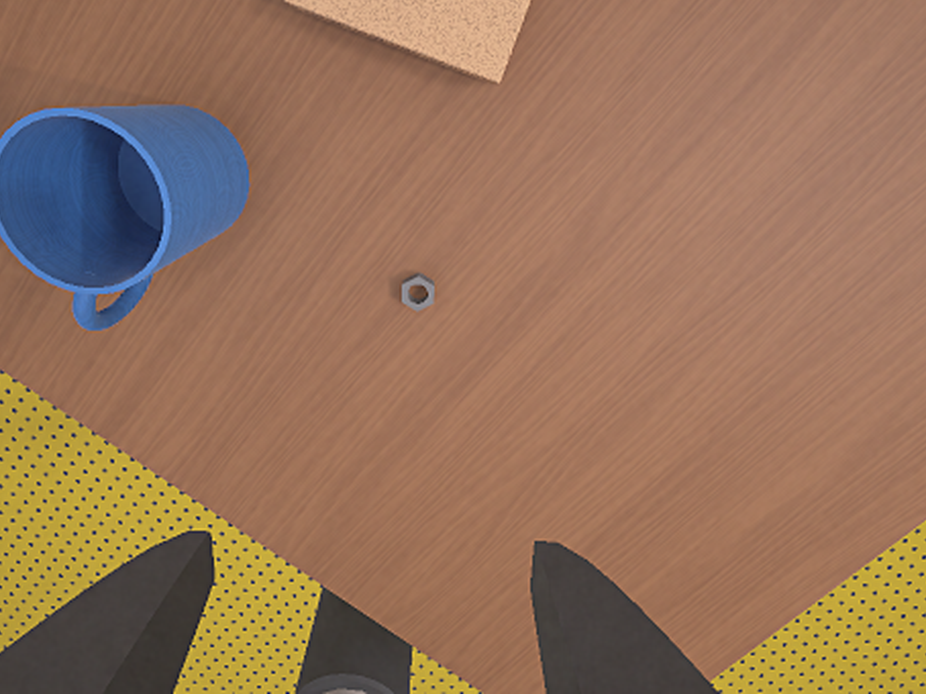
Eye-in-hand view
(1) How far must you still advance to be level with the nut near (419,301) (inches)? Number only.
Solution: 10.2
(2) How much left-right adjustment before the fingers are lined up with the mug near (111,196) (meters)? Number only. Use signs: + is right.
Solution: -0.172
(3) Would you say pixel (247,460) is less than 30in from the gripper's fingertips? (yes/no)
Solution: Yes
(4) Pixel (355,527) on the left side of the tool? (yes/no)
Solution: Yes
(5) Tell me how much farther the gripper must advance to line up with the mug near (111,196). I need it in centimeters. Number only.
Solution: 25.0
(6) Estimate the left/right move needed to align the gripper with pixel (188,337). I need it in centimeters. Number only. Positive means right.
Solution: -14.5
